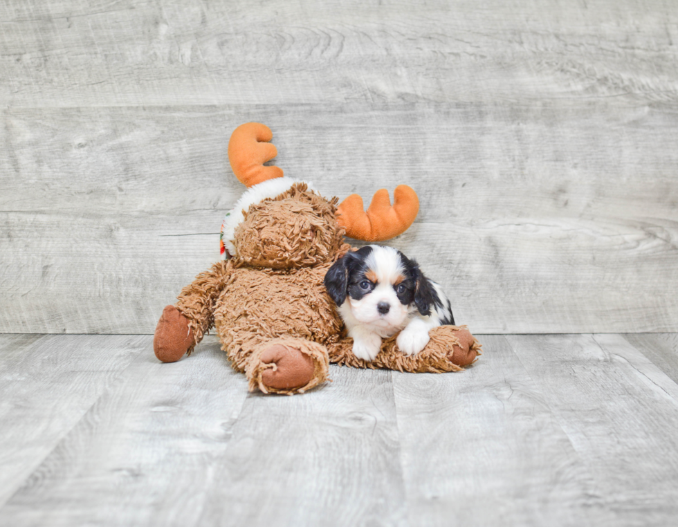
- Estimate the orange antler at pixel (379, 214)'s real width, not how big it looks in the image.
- 0.065 m
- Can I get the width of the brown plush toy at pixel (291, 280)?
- 0.352 m
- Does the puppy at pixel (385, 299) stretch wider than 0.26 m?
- No
